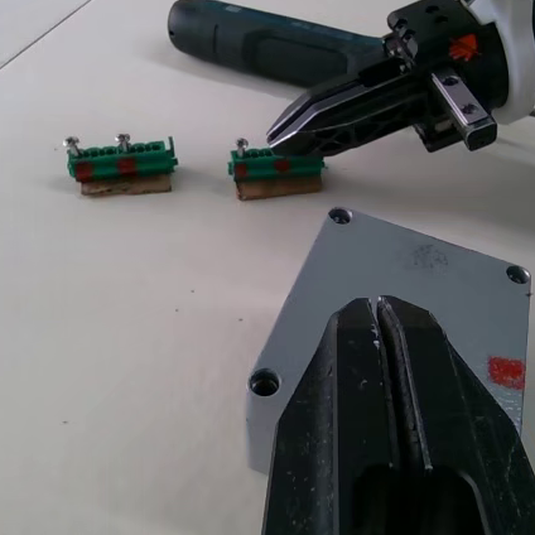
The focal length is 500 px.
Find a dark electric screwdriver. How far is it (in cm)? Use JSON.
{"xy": [299, 53], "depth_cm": 28.4}
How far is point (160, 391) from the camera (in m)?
0.181
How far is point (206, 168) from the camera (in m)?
0.258
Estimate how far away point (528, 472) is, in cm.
6.0
